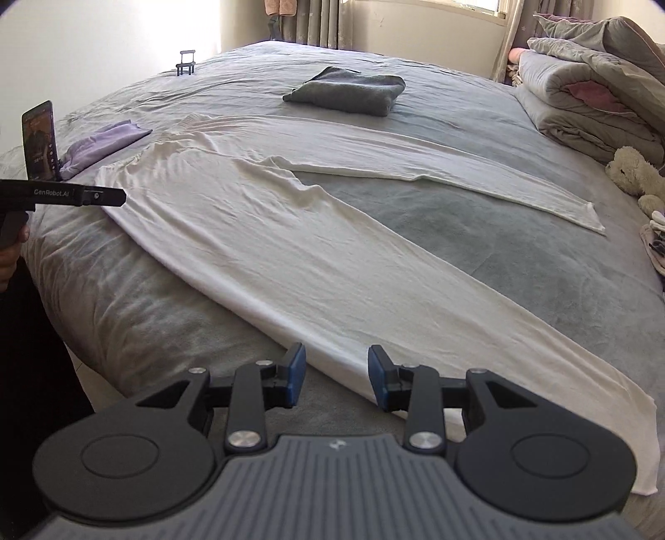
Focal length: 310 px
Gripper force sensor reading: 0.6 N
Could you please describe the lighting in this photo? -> Daylight, brightest at the back
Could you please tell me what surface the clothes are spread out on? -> A bed with a grey sheet
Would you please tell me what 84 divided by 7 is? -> 12
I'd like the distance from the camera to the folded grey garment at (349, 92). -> 51.7cm
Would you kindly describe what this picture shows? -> A pale long-sleeved garment is spread out near some folded cloth items, with a black gripper in the foreground and another handheld device at the left edge.
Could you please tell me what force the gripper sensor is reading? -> 0.6 N
